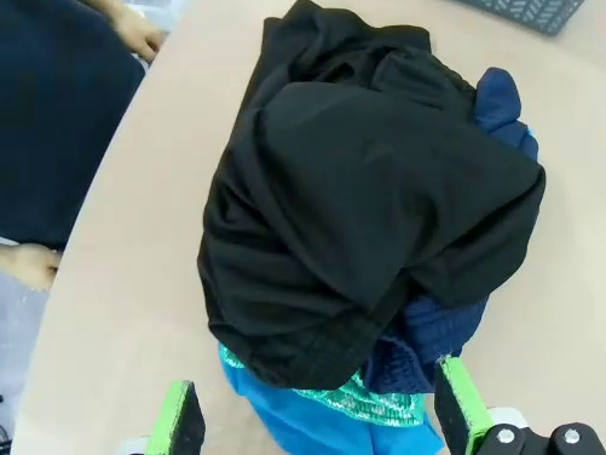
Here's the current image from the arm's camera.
**Question:** Please determine whether pixel (381,167) is closer to the camera than pixel (99,309). Return a boolean.
**Answer:** True

**Question:** Please determine whether pixel (69,246) is closer to the camera than pixel (292,356). Return a boolean.
**Answer:** False

**Question:** Please determine whether pixel (446,272) is closer to the camera than pixel (131,316). Return a boolean.
**Answer:** True

**Question:** Please determine whether the black garment at (363,196) is closer to the camera than pixel (243,421). Return a boolean.
**Answer:** True

**Question:** Measure how far the black garment at (363,196) and pixel (69,246) are from each other. (in millimeters)
**Answer:** Just about 329 millimetres.

**Question:** Could you tell me how far apart pixel (381,167) and pixel (131,316) really are (millimeters)?
**Answer:** ~282 millimetres

**Question:** Please estimate how far pixel (243,421) lies from pixel (446,272). (in millimeters)
**Answer:** It comes to 236 millimetres.

